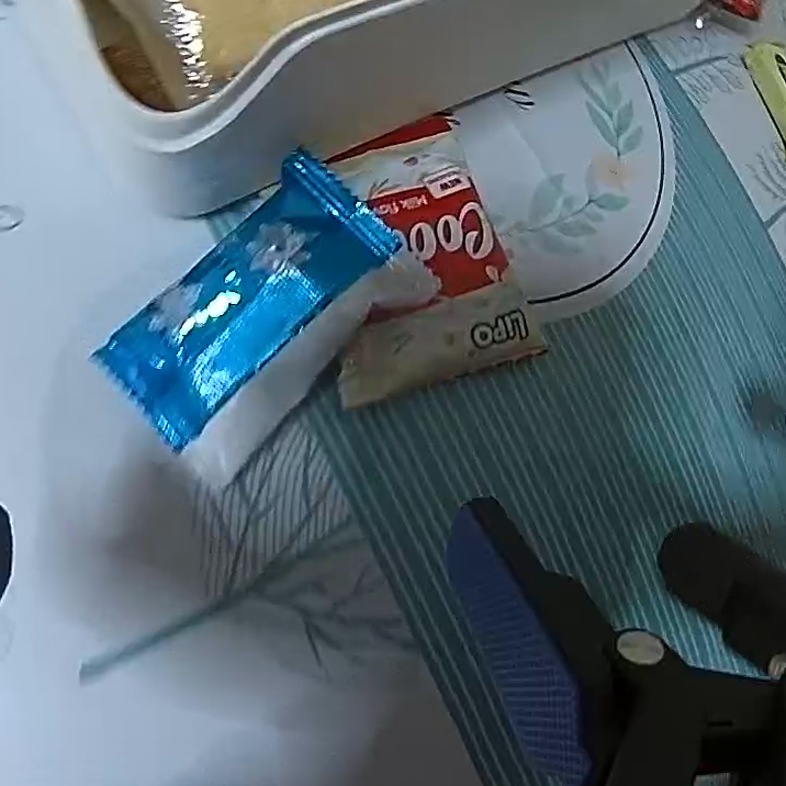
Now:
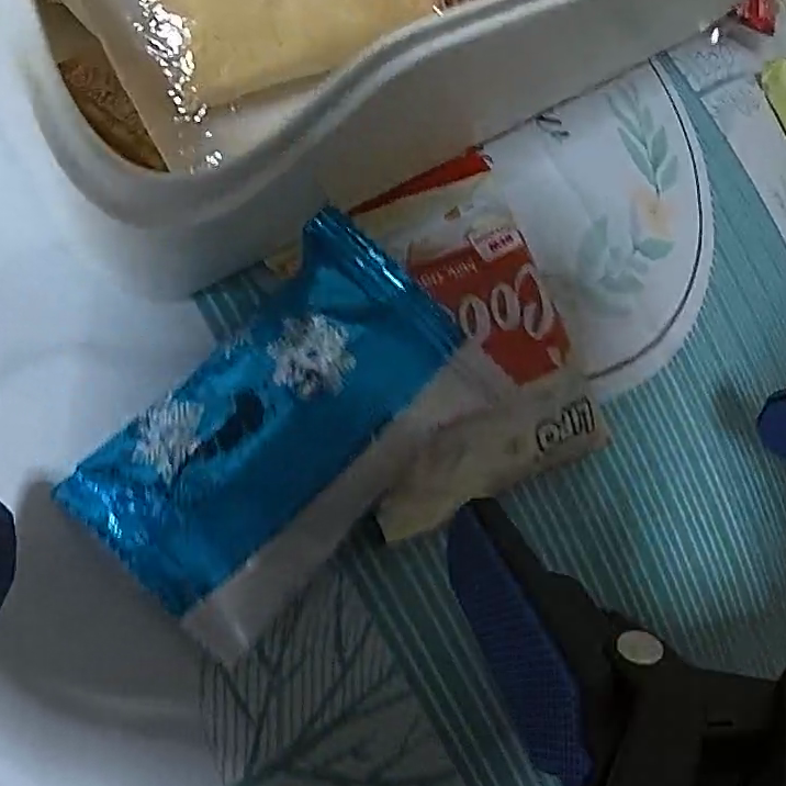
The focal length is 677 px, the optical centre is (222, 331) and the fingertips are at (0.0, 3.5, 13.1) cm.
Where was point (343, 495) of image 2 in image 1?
[301, 356]
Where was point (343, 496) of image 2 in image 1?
[301, 357]
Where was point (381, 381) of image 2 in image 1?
[329, 271]
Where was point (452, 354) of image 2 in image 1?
[389, 257]
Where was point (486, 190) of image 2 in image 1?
[445, 145]
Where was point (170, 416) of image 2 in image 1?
[177, 296]
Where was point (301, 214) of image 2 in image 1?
[278, 154]
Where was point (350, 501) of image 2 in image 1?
[308, 362]
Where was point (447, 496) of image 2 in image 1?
[393, 373]
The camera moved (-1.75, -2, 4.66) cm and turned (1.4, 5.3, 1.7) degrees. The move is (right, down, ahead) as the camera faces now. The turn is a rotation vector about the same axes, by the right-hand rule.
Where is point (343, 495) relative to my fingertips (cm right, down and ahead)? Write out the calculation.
Same point in image 1: (301, 356)
Lens distortion: small
With the camera's turn undone = (301, 356) rotated by (-1.4, -5.3, -1.7) degrees = (239, 371)
Shift in y = 371 - 495 = -124 px
Pixels from centre = 371 - 331 = 40 px
Depth = (focal length * move down - pixels from centre * move ahead) / shift = (677 * (-2) - 40 * 4.66) / (-124) = (-1354 - 186.4) / (-124) = -1540.4 / (-124) = 12.4 cm
Right of the camera = (x - centre x) * depth / focal length = (343 - 222) * 12.4 / 677 = 2.2 cm
Down from the camera = (y - centre y) * depth / focal length = (495 - 331) * 12.4 / 677 = 3.0 cm
Offset = (right, down, depth) - fingertips = (2.2, 3.0, 12.4) - (0.0, 3.5, 13.1) = (2.2, -0.5, -0.7) cm
Would closing now pinch that exact spot? maybe
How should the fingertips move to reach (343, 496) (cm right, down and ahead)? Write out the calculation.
Same point in image 1: (301, 357)
Lens distortion: small
With the camera's turn undone = (301, 357) rotated by (-1.4, -5.3, -1.7) degrees = (239, 372)
Shift in y = 372 - 496 = -124 px
Pixels from centre = 372 - 331 = 41 px
Depth = (focal length * move down - pixels from centre * move ahead) / shift = (677 * (-2) - 41 * 4.66) / (-124) = (-1354 - 191.06) / (-124) = -1545.06 / (-124) = 12.5 cm
Right of the camera = (x - centre x) * depth / focal length = (343 - 222) * 12.5 / 677 = 2.2 cm
Down from the camera = (y - centre y) * depth / focal length = (496 - 331) * 12.5 / 677 = 3.0 cm
Offset = (right, down, depth) - fingertips = (2.2, 3.0, 12.5) - (0.0, 3.5, 13.1) = (2.2, -0.5, -0.6) cm
Would closing now pinch that exact spot? maybe
